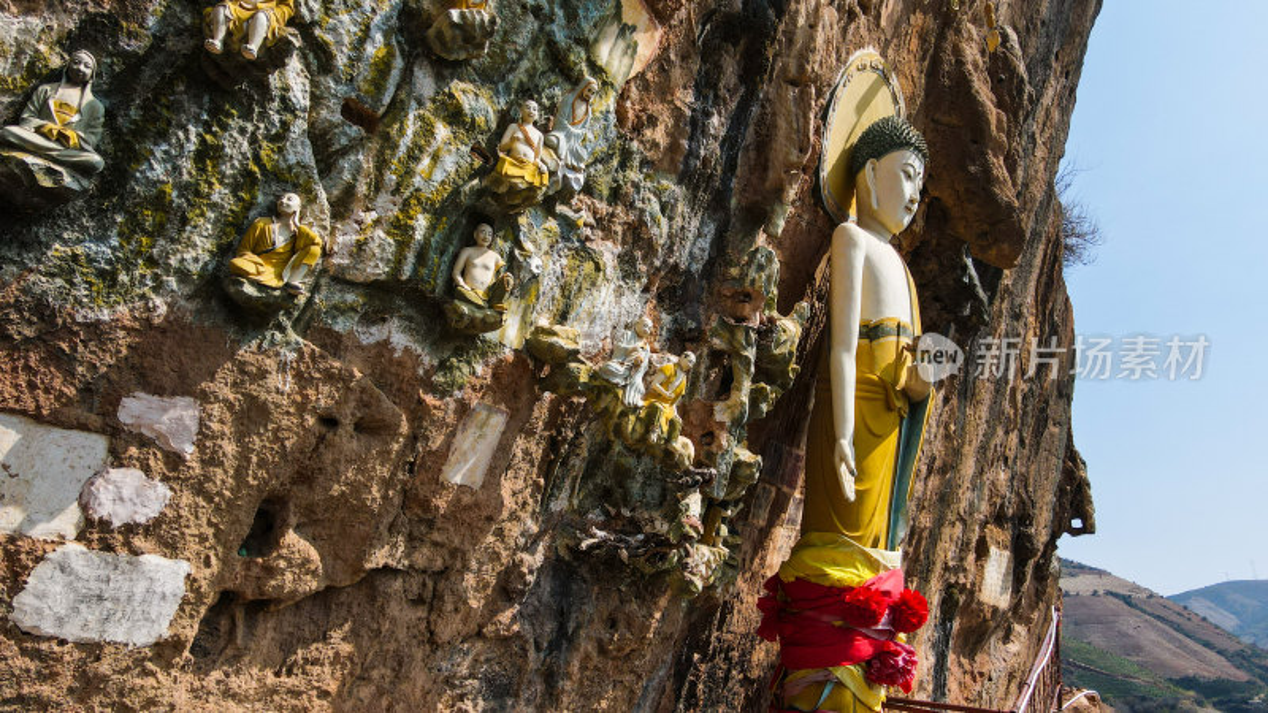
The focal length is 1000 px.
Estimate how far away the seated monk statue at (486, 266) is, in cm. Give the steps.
Edges: (482, 222), (482, 308)
Physical size ~ 33.9 cm
Apparent size = 308 - 222 = 86 px
Depth = focal length * physical size / apparent size = 1000 * 33.9 / 86 = 394.2 cm
